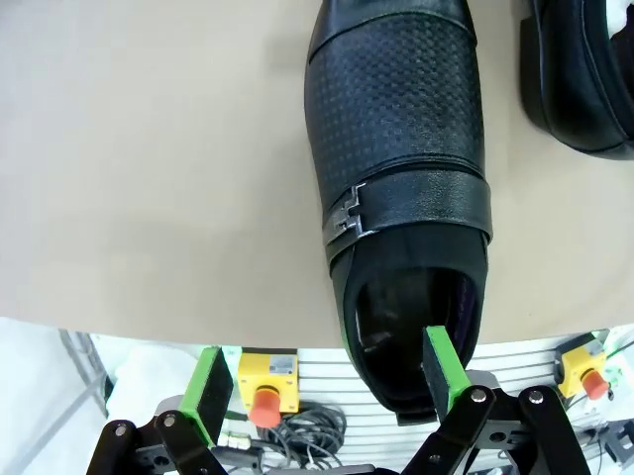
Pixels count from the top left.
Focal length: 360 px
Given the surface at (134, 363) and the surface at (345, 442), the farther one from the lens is the surface at (345, 442).
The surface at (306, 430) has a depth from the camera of 0.514 metres.
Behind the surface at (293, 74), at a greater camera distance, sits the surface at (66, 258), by 0.056 metres.
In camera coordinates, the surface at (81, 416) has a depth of 1.338 metres.
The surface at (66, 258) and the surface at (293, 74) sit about 0.233 metres from each other.
